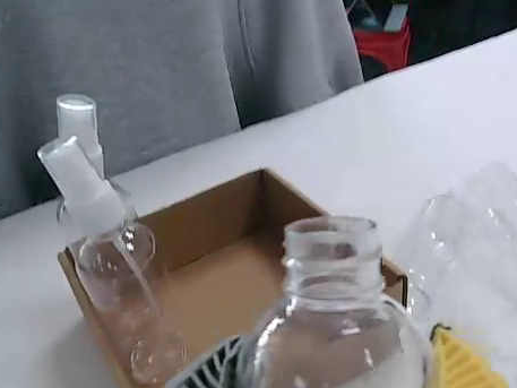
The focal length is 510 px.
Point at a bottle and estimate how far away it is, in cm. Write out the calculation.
Pixel: (120, 272)
Opposite edges: (77, 140), (157, 381)
Apparent size = √((157 − 77)² + (381 − 140)²) = 254 px
True size ≈ 14.4 cm
Distance from the camera = focal length × true size ÷ apparent size = 510 × 14.4 ÷ 254 = 28.9 cm
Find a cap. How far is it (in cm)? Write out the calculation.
Pixel: (95, 205)
Opposite edges: (57, 139), (108, 230)
Apparent size = √((108 − 57)² + (230 − 139)²) = 104 px
True size ≈ 5.1 cm
Distance from the camera = focal length × true size ÷ apparent size = 510 × 5.1 ÷ 104 = 25.0 cm
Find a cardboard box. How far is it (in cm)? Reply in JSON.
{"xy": [217, 238], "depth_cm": 38.4}
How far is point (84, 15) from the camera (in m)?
0.42
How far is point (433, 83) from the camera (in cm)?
58.0
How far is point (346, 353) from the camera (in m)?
0.10
